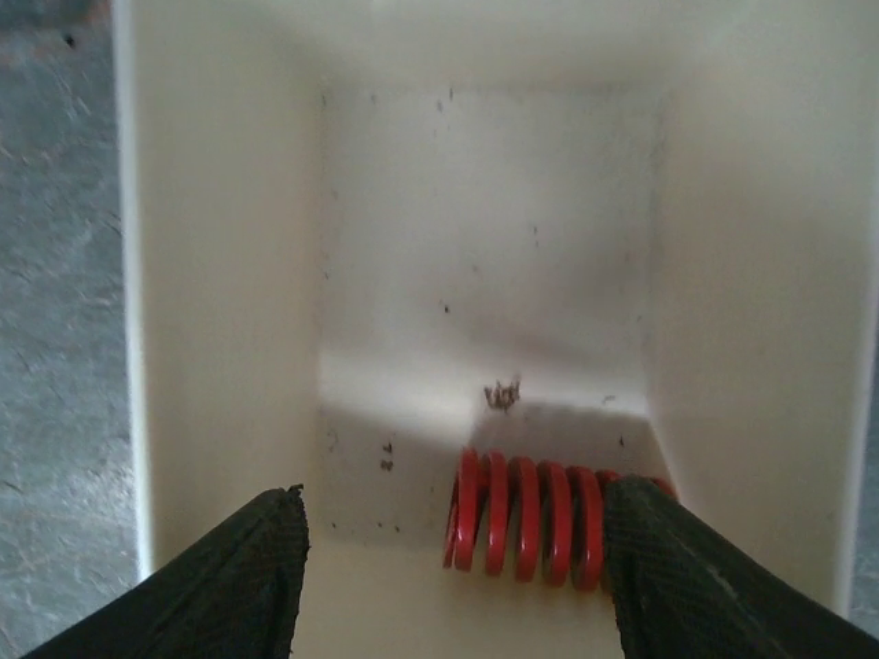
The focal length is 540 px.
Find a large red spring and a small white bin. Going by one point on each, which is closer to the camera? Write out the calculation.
Large red spring: pixel (530, 515), depth ≈ 12.5 cm
Small white bin: pixel (221, 276), depth ≈ 10.5 cm
Compare the depths: 10.5 < 12.5
Answer: small white bin
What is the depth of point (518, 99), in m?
0.137
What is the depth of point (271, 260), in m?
0.122
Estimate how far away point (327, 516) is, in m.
0.152
